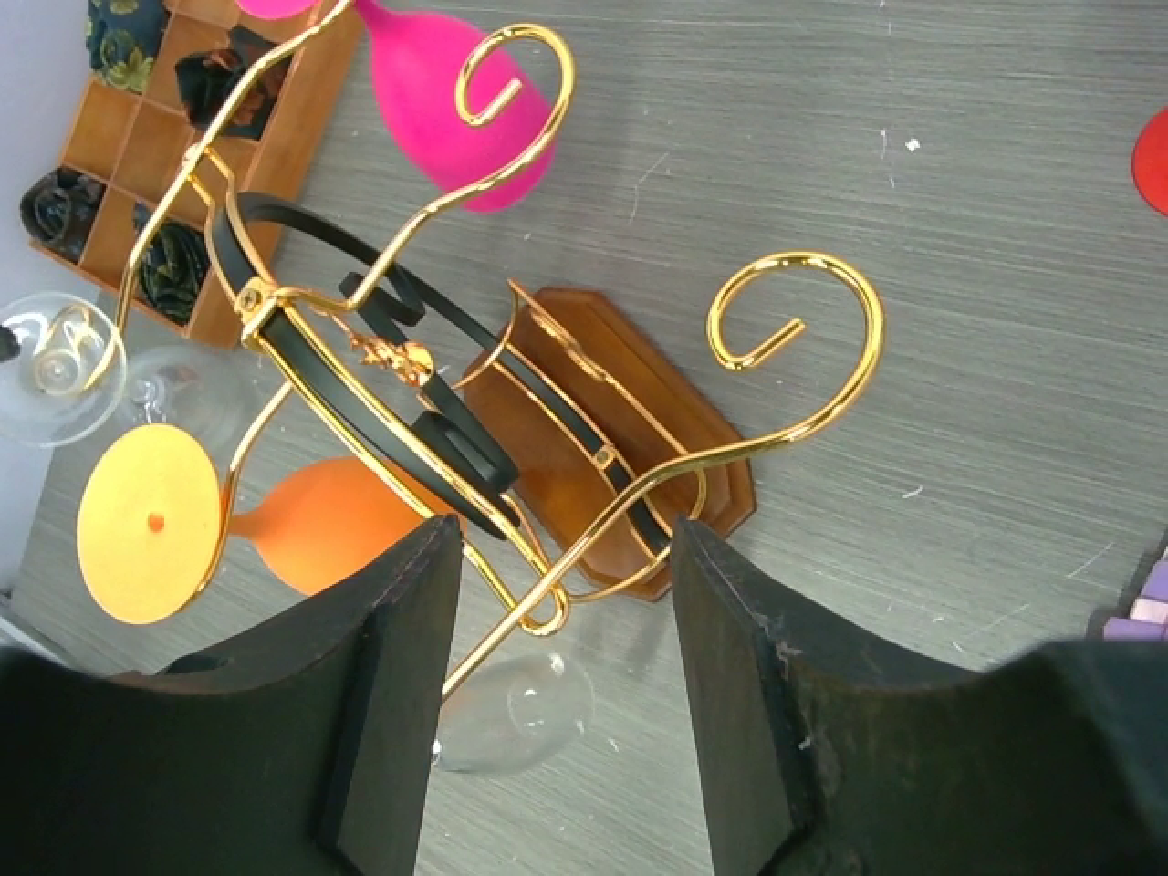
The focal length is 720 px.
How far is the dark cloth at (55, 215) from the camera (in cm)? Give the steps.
True size: about 7.7 cm
Endpoints: (44, 246), (72, 171)
Apparent size = sqrt((72 - 44)^2 + (246 - 171)^2) = 80 px
Depth = focal length * true size / apparent size = 720 * 7.7 / 80 = 69.3 cm
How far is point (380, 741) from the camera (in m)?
0.090
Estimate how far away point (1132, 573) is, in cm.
37.0
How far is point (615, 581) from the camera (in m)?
0.464
